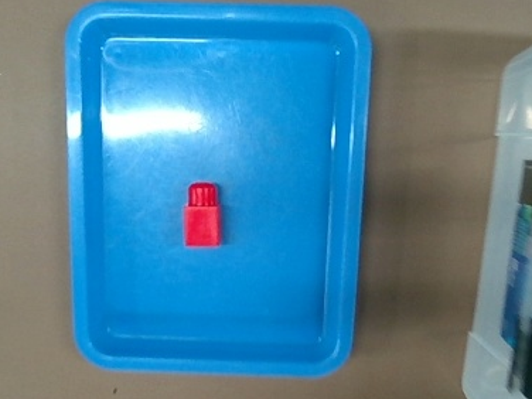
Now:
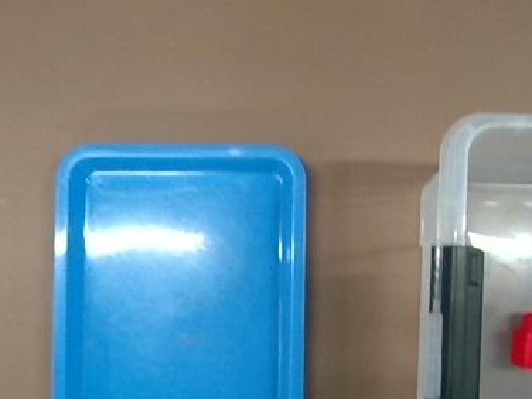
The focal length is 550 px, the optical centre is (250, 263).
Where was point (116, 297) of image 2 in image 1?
[141, 191]
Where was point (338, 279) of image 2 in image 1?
[398, 174]
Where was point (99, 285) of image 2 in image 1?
[120, 176]
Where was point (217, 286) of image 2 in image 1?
[258, 180]
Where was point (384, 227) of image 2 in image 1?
[455, 112]
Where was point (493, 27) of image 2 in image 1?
out of view
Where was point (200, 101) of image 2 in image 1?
out of view
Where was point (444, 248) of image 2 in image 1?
out of view
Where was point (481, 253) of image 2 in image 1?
out of view
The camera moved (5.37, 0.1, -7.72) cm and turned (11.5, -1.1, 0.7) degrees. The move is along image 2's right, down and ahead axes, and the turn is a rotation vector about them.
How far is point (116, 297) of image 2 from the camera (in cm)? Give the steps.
Same point in image 1: (141, 191)
Lens distortion: small
With the camera's turn undone = (141, 191) rotated by (-11.5, 1.1, -0.7) degrees = (152, 303)
Parallax in x = 152 − 116 = 36 px
Pixels from centre = 152 − 250 = -98 px
Depth = (focal length × move right − pixels from centre × move ahead) ÷ parallax = (550 × 5.37 − (-98) × (-7.72)) ÷ 36 = (2953.5 − 756.56) ÷ 36 = 2196.94 ÷ 36 = 61.0 cm
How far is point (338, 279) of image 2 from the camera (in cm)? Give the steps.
Same point in image 1: (398, 174)
Lens distortion: small
With the camera's turn undone = (398, 174) rotated by (-11.5, 1.1, -0.7) degrees = (407, 283)
Parallax in x = 407 − 338 = 69 px
Pixels from centre = 407 − 250 = 157 px
Depth = (focal length × move right − pixels from centre × move ahead) ÷ parallax = (550 × 5.37 − 157 × (-7.72)) ÷ 69 = (2953.5 − (-1212.04)) ÷ 69 = 4165.54 ÷ 69 = 60.4 cm
